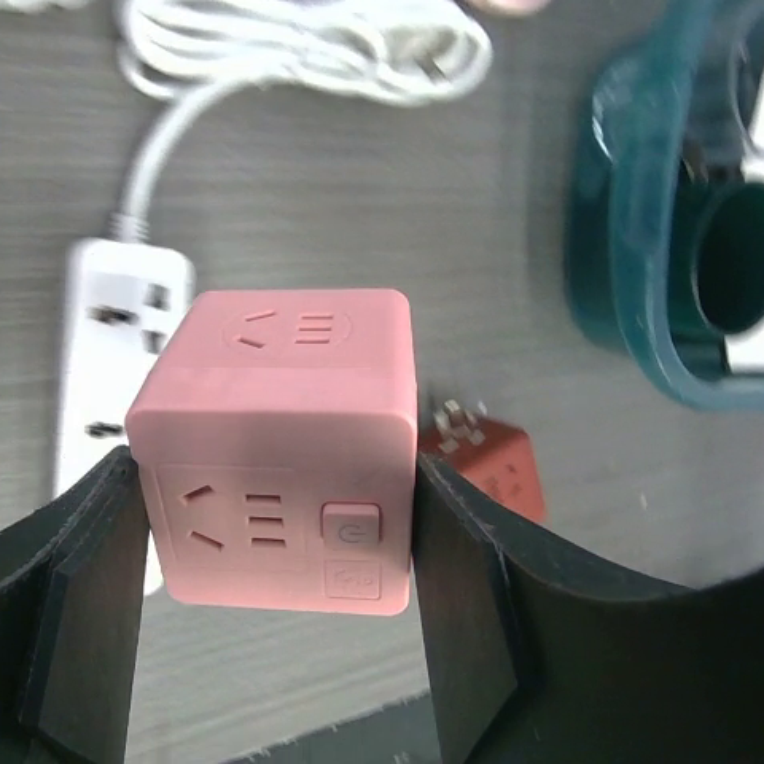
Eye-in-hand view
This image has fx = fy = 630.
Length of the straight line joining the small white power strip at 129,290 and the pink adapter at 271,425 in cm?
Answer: 16.4 cm
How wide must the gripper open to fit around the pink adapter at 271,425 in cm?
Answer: 5.6 cm
